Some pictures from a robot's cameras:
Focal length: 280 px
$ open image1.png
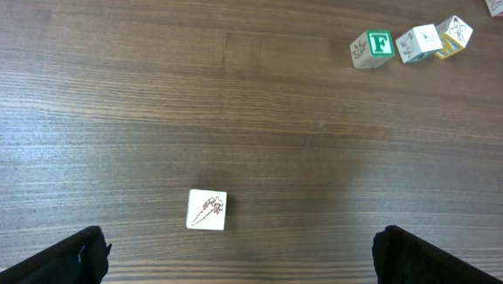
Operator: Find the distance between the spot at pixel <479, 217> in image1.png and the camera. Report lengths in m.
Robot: roughly 0.320 m
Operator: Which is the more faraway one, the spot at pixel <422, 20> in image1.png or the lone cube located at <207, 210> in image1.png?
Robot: the spot at pixel <422, 20> in image1.png
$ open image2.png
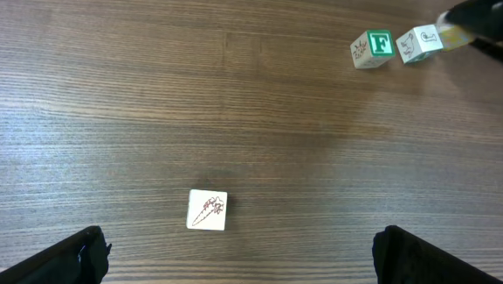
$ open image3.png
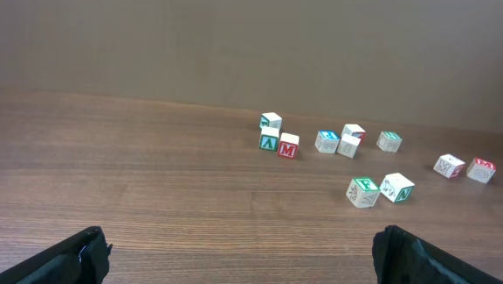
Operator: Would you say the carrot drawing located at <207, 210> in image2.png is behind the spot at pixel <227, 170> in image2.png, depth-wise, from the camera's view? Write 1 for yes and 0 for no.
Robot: 0
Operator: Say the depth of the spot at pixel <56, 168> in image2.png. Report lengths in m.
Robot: roughly 0.229 m
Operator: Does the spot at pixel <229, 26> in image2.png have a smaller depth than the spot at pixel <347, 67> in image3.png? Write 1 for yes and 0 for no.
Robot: 1
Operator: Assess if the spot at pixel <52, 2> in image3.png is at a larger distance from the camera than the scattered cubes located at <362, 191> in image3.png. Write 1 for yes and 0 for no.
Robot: 1
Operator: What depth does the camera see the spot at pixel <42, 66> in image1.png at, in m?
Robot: roughly 0.241 m
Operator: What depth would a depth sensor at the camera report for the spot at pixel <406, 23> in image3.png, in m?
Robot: roughly 0.572 m
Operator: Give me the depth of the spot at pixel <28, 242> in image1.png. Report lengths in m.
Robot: roughly 0.215 m
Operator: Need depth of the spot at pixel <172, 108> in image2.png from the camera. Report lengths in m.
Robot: roughly 0.261 m
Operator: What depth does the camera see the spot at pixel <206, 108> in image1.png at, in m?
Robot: roughly 0.269 m
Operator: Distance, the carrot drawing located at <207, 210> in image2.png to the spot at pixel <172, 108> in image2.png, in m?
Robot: roughly 0.100 m
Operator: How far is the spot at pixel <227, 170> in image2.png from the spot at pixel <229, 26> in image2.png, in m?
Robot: roughly 0.148 m
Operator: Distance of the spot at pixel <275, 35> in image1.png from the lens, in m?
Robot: roughly 0.302 m
